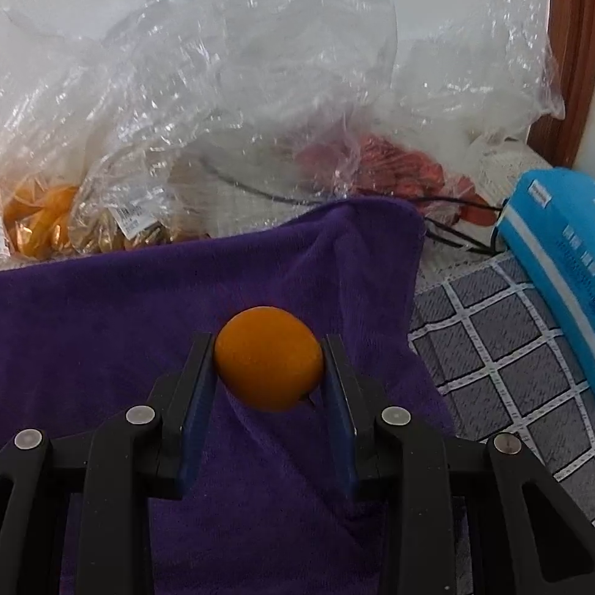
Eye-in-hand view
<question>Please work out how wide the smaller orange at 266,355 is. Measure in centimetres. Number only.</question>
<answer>2.9</answer>
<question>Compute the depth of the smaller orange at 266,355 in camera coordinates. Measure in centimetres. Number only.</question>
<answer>10.2</answer>
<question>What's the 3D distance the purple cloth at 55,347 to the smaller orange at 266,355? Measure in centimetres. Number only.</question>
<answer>19.1</answer>
